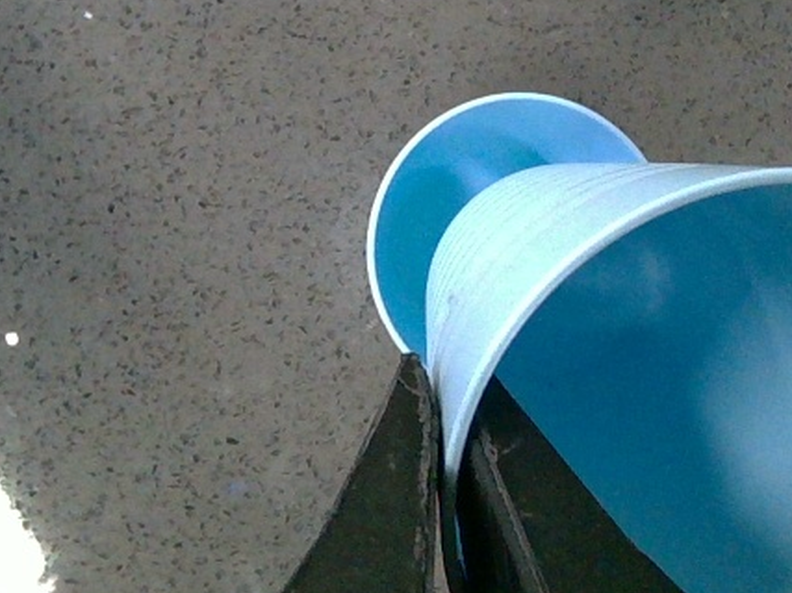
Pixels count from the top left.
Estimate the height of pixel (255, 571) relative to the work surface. 0.0 centimetres
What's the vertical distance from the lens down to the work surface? 25.0 centimetres
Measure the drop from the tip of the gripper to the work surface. 15.1 centimetres
